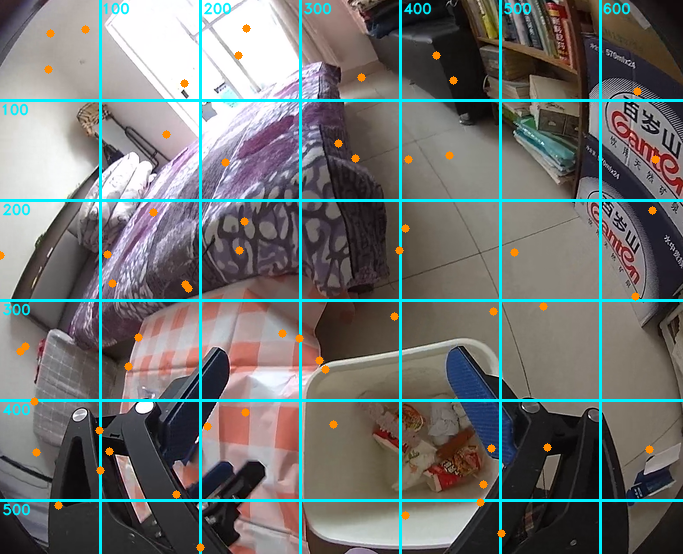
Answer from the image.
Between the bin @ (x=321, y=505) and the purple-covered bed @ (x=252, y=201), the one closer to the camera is the bin.
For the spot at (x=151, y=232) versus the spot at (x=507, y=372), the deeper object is the spot at (x=151, y=232).
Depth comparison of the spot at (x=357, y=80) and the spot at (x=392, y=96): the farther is the spot at (x=357, y=80).
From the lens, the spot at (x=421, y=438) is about 40 centimeters away.
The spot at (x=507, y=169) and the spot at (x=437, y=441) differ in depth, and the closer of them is the spot at (x=437, y=441).
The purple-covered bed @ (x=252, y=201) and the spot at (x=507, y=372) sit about 58 centimeters from each other.
